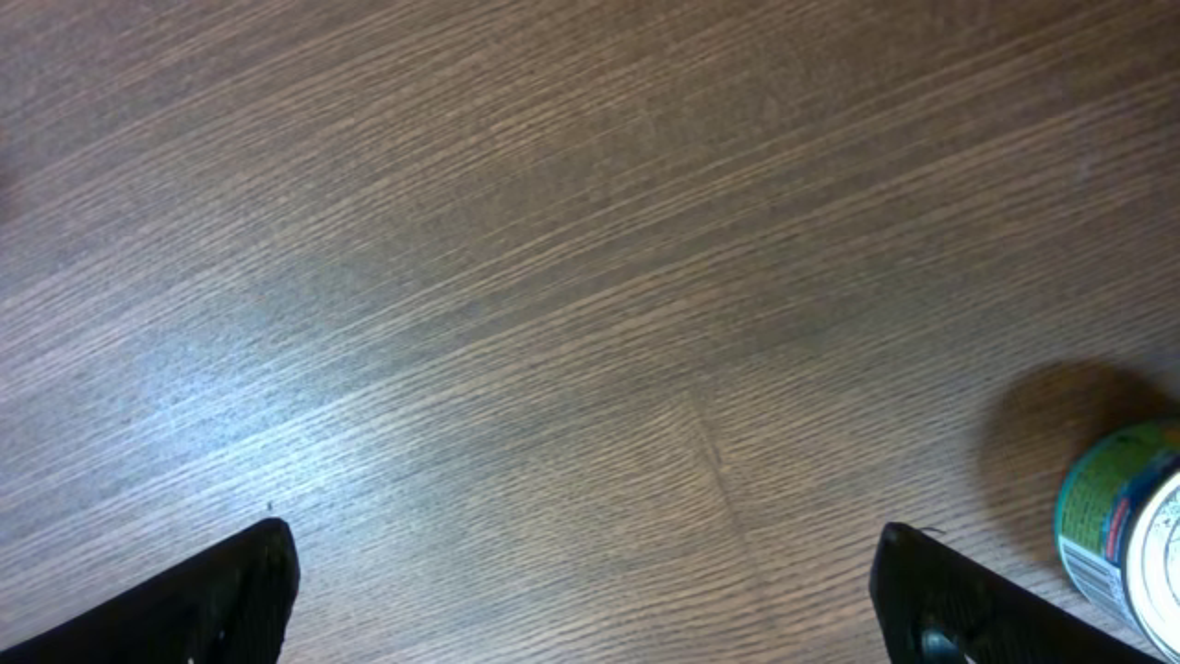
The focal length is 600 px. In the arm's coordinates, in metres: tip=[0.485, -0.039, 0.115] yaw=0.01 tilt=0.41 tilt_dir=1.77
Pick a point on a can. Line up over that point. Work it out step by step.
Can: pixel (1116, 519)
Where the gripper would land: (613, 416)
Gap right in the picture ≈ 0.151 m
Gap up in the picture ≈ -0.023 m
Picture right, in the arm's axes = (cos(yaw), sin(yaw)) = (cos(0.01), sin(0.01)) = (1.000, 0.010)
Picture up, in the arm's axes = (-sin(yaw), cos(yaw)) = (-0.010, 1.000)
Move = gap right * picture right + gap up * picture up = 0.151 * (1.000, 0.010) + (-0.023) * (-0.010, 1.000) = (0.151, -0.021) m
Target = tip + move = (0.485, -0.039) + (0.151, -0.021) = (0.636, -0.060) m
Distance to move = sqrt(0.151^2 + (-0.021)^2) = 0.152 m
Already lined up (within 0.02 m)? 0.152 >= 0.02, so no
